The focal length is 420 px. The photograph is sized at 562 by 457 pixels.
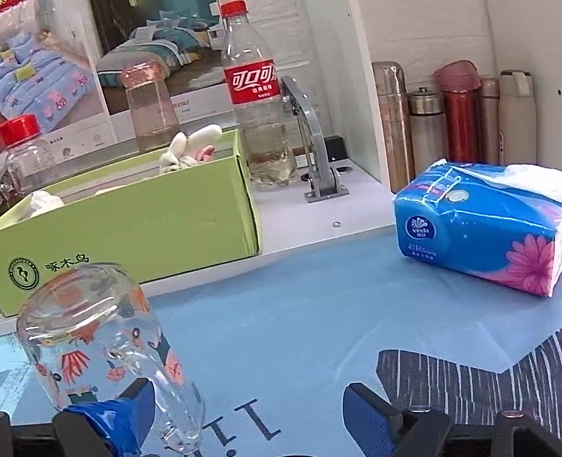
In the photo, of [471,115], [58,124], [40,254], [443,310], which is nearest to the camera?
[443,310]

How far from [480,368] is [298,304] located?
0.143 metres

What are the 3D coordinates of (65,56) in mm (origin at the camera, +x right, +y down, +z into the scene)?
(-305, -262, 529)

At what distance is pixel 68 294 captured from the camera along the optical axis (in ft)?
0.613

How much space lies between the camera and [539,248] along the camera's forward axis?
0.797 ft

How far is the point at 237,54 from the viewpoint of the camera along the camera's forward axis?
1.537ft

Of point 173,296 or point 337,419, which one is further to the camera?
point 173,296

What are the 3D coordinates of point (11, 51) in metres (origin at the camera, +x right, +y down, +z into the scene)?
(-0.392, -0.281, 0.504)

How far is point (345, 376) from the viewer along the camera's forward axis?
23.5 cm

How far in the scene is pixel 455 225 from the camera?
0.286 metres

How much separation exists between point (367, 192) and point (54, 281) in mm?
341

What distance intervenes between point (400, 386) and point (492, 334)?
73mm

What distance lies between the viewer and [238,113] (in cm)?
50.0

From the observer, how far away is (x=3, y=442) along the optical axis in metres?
0.062

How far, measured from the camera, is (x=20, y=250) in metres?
0.337

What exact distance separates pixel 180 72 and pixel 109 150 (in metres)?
0.154

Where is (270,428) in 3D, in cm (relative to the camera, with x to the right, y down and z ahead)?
(-0.5, 10.6, 21.0)

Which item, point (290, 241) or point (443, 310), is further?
point (290, 241)

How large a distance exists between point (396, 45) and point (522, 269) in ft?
1.581

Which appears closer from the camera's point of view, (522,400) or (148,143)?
(522,400)

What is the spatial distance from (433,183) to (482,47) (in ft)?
1.582

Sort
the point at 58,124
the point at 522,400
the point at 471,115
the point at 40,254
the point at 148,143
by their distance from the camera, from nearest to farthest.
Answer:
the point at 522,400
the point at 40,254
the point at 148,143
the point at 58,124
the point at 471,115

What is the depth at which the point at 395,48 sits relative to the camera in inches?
24.45
